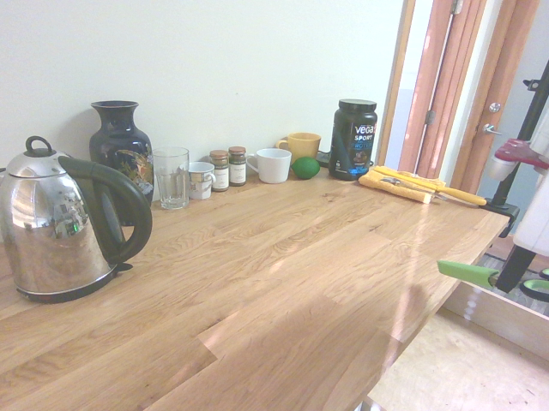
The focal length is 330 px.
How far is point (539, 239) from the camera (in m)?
0.315
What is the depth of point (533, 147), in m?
0.361
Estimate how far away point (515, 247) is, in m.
0.396
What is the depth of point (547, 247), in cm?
31.2
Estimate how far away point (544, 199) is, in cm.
30.7
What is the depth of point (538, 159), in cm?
37.0
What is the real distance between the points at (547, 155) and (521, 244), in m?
0.099
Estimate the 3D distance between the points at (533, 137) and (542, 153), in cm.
2.8
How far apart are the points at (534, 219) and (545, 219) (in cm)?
0.8
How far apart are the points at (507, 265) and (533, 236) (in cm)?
11.4
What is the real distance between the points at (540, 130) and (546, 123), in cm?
1.0
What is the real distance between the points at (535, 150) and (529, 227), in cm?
9.6
